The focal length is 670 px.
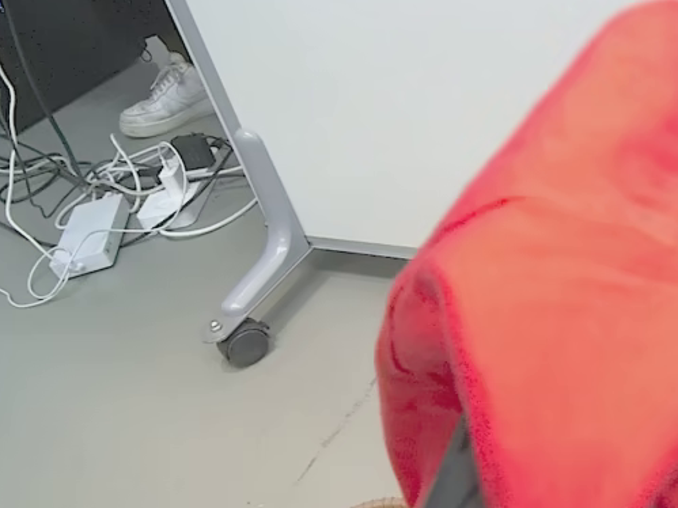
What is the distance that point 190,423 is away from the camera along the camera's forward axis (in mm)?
874

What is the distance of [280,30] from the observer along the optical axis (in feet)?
2.565

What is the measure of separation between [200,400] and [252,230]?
15.04 inches

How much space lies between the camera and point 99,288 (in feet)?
3.950

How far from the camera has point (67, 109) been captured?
1.958m

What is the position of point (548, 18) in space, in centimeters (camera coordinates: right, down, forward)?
(18.5, -21.7, 59.4)

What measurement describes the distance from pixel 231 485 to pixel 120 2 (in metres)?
1.239

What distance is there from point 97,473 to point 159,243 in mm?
488

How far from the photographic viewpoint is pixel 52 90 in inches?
76.29

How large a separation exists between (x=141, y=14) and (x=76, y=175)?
392 millimetres

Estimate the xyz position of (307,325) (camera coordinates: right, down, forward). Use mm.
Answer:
(-41, 99, 950)

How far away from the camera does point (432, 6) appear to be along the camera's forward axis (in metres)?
0.657

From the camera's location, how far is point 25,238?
1429 mm

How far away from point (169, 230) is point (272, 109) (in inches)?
19.24

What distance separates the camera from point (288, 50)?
795mm

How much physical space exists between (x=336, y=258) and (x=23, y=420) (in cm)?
45.5

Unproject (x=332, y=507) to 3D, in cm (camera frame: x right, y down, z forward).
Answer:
(-1.0, 26.2, 69.6)

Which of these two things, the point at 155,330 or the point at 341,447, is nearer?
the point at 341,447

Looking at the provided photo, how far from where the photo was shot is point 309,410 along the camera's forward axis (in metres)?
0.818

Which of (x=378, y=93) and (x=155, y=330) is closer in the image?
(x=378, y=93)
